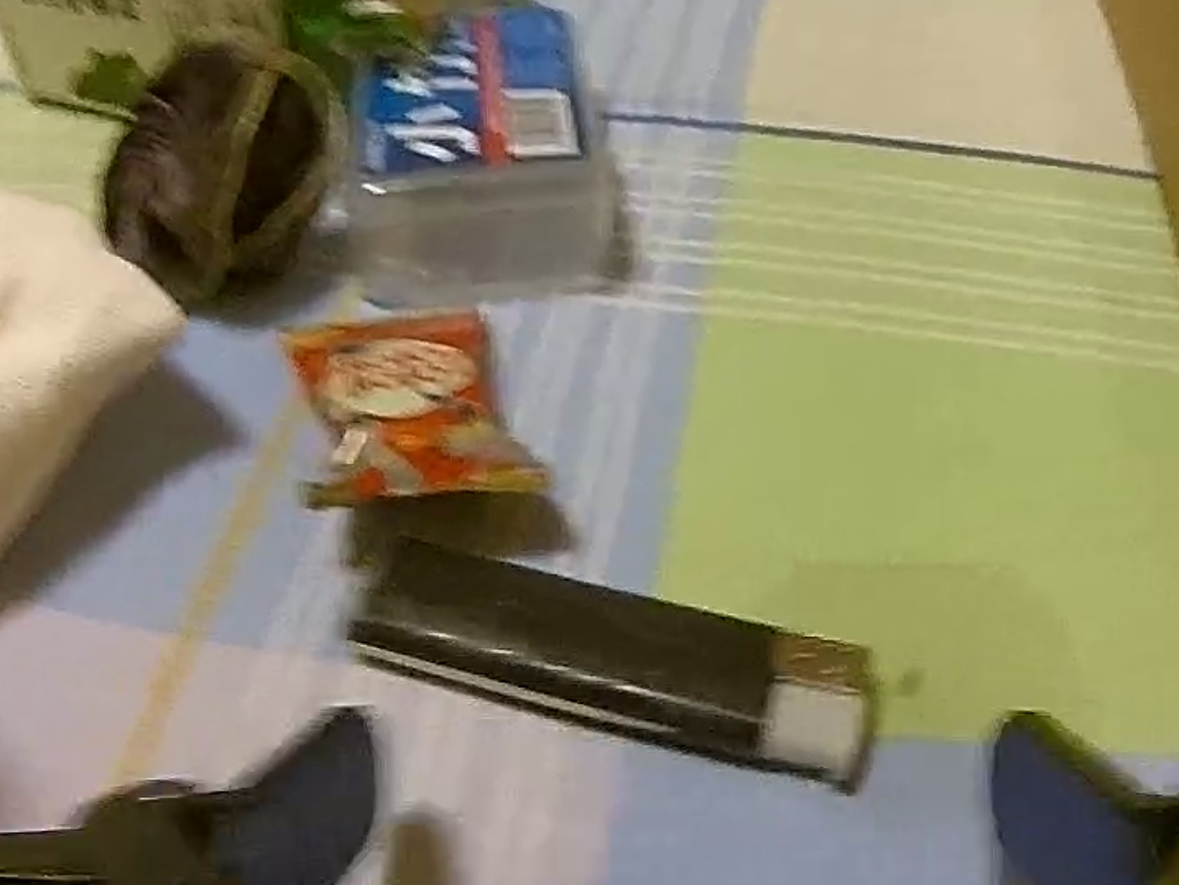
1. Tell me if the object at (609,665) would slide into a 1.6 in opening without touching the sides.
Yes.
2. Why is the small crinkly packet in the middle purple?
It's actually orange-red.
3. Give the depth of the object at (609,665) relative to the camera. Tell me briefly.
Roughly 7.2 in from the viewpoint.
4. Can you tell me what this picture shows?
A blurry view from above shows a small snack-like packet, a long dark box-like object, a clear package with a printed label and a dark round item on a colorful patterned cloth, with gripper tips at the bottom.
